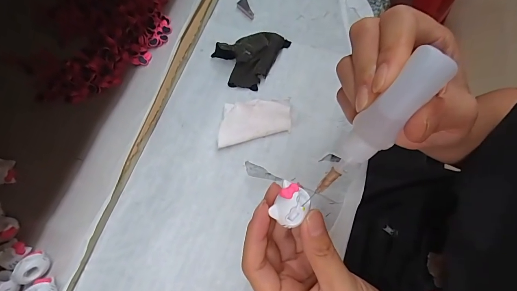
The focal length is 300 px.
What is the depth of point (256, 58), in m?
0.34
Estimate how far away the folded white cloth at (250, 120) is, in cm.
32.3
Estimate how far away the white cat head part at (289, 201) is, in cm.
17.9
